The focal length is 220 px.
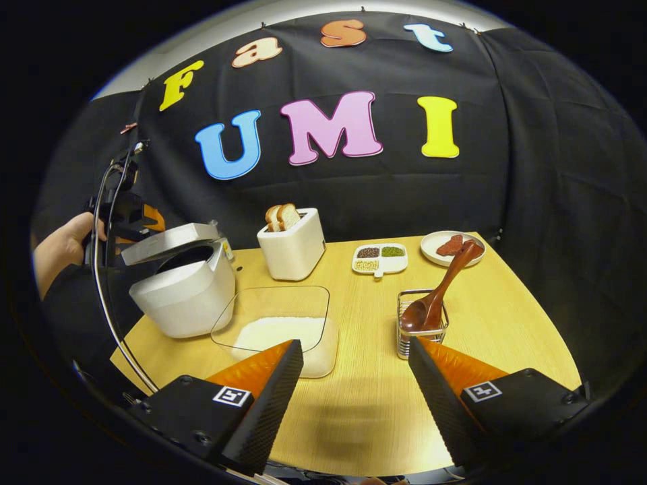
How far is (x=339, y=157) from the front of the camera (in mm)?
732

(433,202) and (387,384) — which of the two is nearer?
(387,384)

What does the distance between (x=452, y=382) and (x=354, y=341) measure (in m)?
0.322

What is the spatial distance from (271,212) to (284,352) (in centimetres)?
49.0

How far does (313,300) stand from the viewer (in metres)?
0.408

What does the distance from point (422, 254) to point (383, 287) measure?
198 millimetres

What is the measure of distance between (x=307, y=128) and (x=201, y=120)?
46.2 centimetres

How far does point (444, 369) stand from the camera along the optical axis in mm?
81

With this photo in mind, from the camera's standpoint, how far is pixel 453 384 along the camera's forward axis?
6.6cm

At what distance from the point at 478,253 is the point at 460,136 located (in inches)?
26.81

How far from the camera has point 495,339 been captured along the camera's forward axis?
25.8 centimetres

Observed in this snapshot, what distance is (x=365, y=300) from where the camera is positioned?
0.464 metres

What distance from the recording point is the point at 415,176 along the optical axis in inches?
28.64

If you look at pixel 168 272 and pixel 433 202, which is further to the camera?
pixel 433 202

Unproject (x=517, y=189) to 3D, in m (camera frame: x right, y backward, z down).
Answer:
(0.815, -0.622, -0.273)

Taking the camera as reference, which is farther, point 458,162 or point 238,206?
point 238,206

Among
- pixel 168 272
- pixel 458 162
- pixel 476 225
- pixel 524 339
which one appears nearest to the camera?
pixel 524 339

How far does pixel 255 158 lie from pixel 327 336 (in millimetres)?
740

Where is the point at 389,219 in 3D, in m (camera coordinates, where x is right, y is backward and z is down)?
(0.254, -0.815, -0.101)

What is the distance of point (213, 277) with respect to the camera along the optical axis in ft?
1.404

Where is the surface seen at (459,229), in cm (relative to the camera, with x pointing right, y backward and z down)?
(57.6, -79.1, -6.8)

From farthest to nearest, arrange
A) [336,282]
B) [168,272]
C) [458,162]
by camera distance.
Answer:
1. [458,162]
2. [336,282]
3. [168,272]

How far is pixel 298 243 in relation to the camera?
55.6cm
